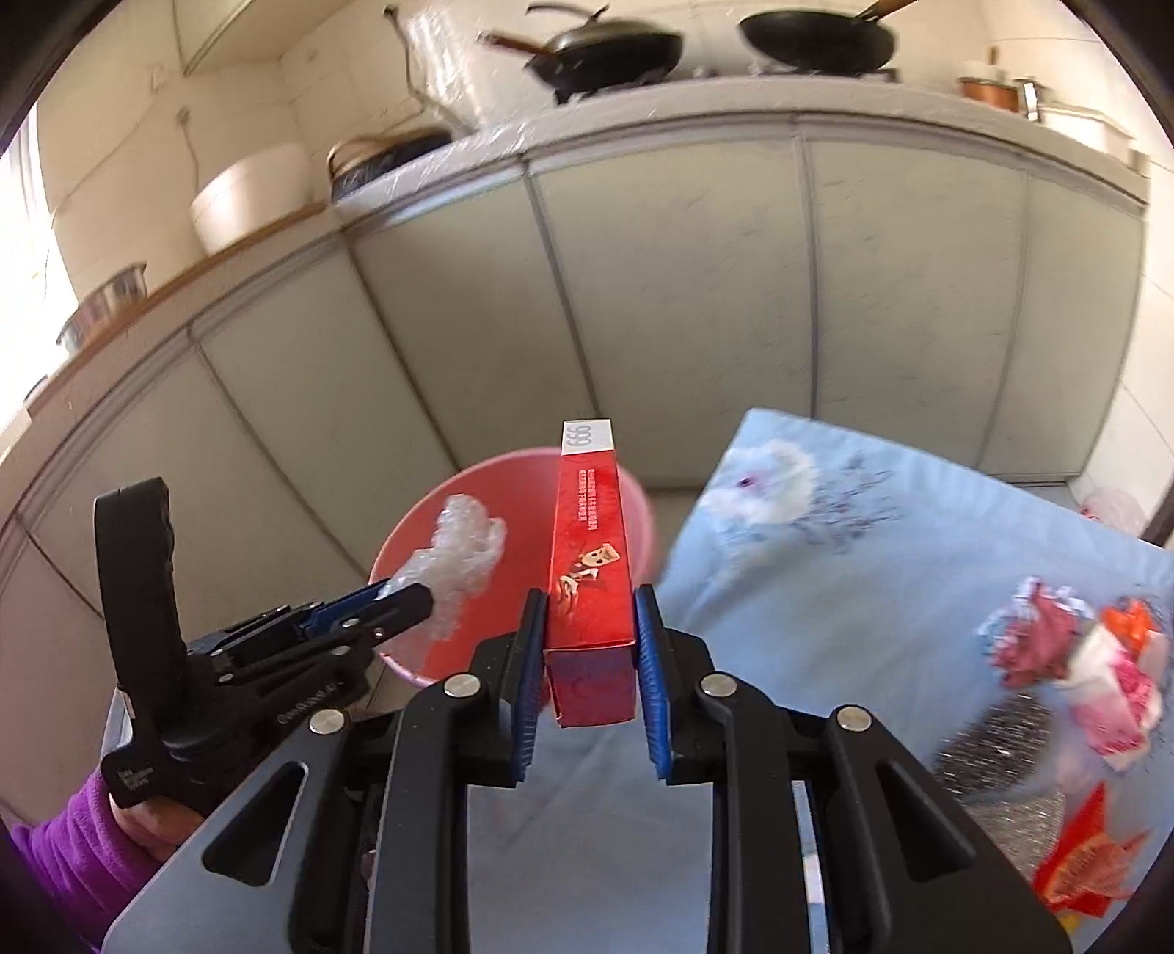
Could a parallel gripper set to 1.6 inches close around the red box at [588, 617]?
yep
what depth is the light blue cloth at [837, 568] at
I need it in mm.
244 millimeters
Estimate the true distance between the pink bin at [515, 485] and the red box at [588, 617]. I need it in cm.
30 centimeters
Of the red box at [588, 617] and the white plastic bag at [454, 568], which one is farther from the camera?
the white plastic bag
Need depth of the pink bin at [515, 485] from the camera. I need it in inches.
16 inches
